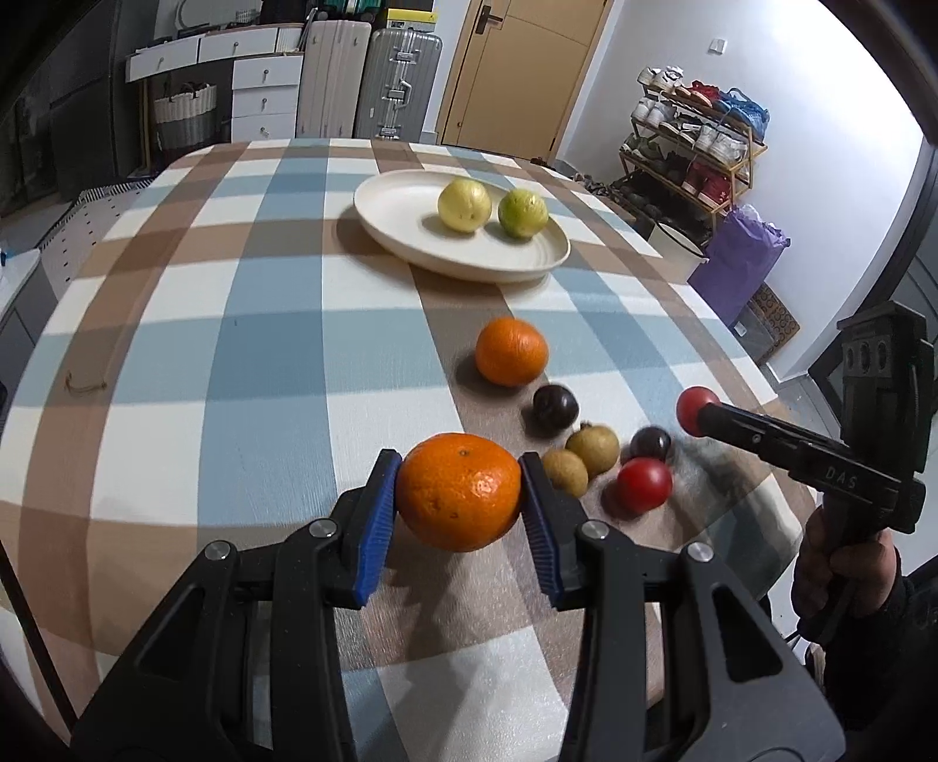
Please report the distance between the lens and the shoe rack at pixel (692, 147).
Roughly 109.7 cm.

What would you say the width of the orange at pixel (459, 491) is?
Roughly 3.8 cm.

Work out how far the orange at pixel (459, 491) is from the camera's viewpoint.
Roughly 9.7 cm.

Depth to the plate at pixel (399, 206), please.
Roughly 32.0 cm.

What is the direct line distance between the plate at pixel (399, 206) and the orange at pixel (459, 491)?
Roughly 29.8 cm.

